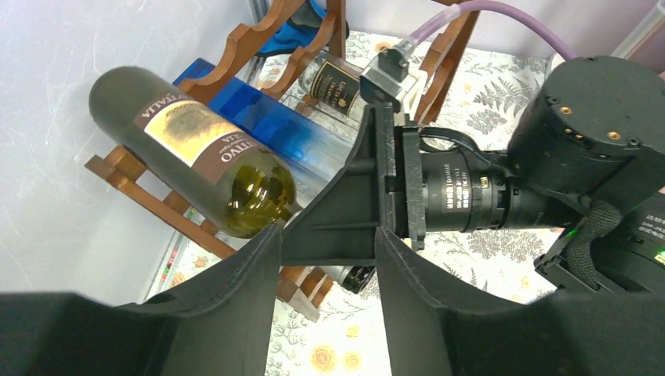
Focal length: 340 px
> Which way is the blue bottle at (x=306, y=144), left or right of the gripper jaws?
Left.
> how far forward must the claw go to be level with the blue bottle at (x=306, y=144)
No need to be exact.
~9 inches.
